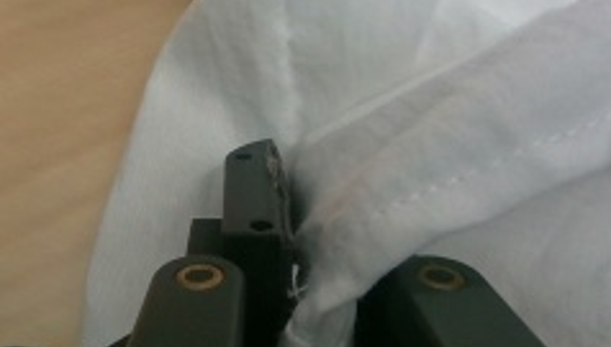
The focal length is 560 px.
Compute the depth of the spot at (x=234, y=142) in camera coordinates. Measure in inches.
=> Approximately 4.4 in
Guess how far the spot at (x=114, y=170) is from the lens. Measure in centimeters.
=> Approximately 11.3 cm
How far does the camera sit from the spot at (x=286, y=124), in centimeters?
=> Approximately 11.4 cm
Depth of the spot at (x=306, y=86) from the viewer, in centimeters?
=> Approximately 12.0 cm
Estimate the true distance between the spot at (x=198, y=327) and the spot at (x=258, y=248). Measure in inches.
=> Approximately 0.7 in
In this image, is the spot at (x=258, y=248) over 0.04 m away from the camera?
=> Yes
